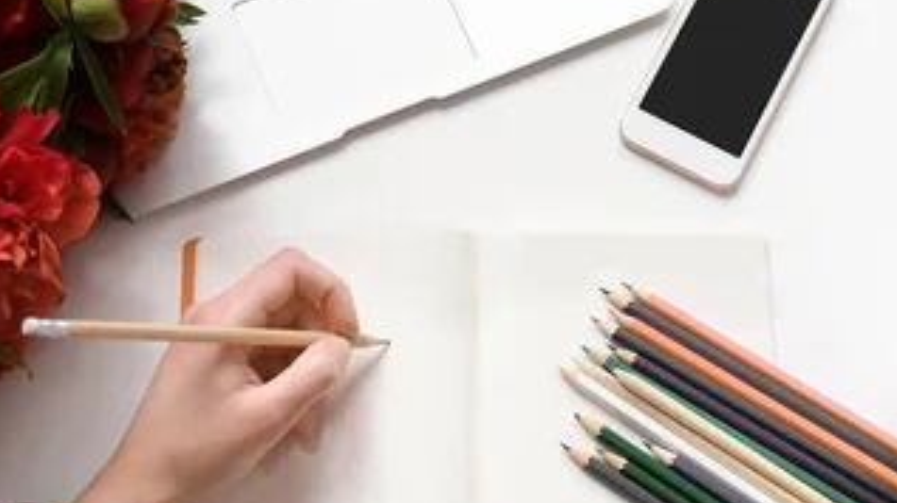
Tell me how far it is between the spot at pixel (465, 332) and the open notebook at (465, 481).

7.6 cm

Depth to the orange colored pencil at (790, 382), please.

116.0 cm

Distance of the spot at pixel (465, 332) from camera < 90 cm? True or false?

false

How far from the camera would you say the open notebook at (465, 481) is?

113.7 cm

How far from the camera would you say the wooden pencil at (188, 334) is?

106.1 cm

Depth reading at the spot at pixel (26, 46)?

103.5 cm

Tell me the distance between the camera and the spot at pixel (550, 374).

115.9 cm

